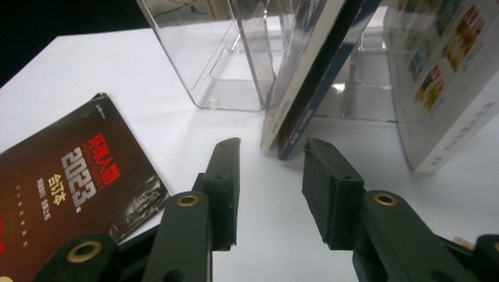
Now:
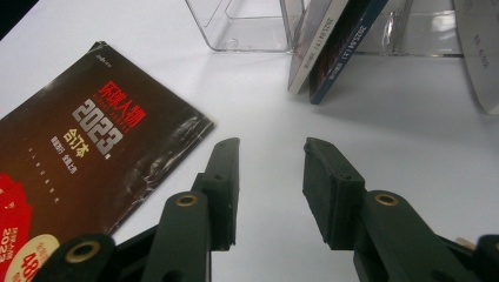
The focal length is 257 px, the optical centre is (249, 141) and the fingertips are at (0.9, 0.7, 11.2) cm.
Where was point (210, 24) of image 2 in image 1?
[197, 83]
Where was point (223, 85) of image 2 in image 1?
[204, 140]
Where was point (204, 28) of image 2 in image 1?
[190, 88]
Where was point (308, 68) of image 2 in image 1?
[278, 126]
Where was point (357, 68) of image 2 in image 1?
[317, 129]
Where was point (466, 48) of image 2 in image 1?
[400, 116]
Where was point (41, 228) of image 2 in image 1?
[8, 267]
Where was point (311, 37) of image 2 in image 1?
[281, 96]
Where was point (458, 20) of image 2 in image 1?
[394, 92]
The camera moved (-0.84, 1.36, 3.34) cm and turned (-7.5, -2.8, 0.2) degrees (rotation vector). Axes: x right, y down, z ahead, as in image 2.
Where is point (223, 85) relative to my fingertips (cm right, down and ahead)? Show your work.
Same point in image 1: (204, 140)
Lens distortion: small
With the camera's turn undone = (204, 140) rotated by (7.5, 2.8, -0.2) degrees = (216, 106)
Parallax in y = 106 - 85 = 21 px
Pixels from centre = 106 - 141 = -35 px
Depth = (focal length × move down - pixels from centre × move ahead) / parallax = (257 × 1.36 - (-35) × 3.34) / 21 = (349.52 - (-116.9)) / 21 = 466.42 / 21 = 22.2 cm
Right of the camera = (x - centre x) × depth / focal length = (223 - 249) × 22.2 / 257 = -2.2 cm
Down from the camera = (y - centre y) × depth / focal length = (85 - 141) × 22.2 / 257 = -4.8 cm
From the fingertips = (right, down, depth) - fingertips = (-2.2, -4.8, 22.2) - (0.9, 0.7, 11.2) = (-3.1, -5.5, 11.0) cm
Between the fingers? no
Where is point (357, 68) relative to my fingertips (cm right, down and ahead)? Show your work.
Same point in image 1: (317, 129)
Lens distortion: small
With the camera's turn undone = (317, 129) rotated by (7.5, 2.8, -0.2) degrees = (332, 94)
Parallax in y = 94 - 68 = 26 px
Pixels from centre = 94 - 141 = -47 px
Depth = (focal length × move down - pixels from centre × move ahead) / parallax = (257 × 1.36 - (-47) × 3.34) / 26 = (349.52 - (-156.98)) / 26 = 506.5 / 26 = 19.5 cm
Right of the camera = (x - centre x) × depth / focal length = (357 - 249) × 19.5 / 257 = 8.2 cm
Down from the camera = (y - centre y) × depth / focal length = (68 - 141) × 19.5 / 257 = -5.5 cm
From the fingertips = (right, down, depth) - fingertips = (8.2, -5.5, 19.5) - (0.9, 0.7, 11.2) = (7.3, -6.2, 8.3) cm
Between the fingers? no
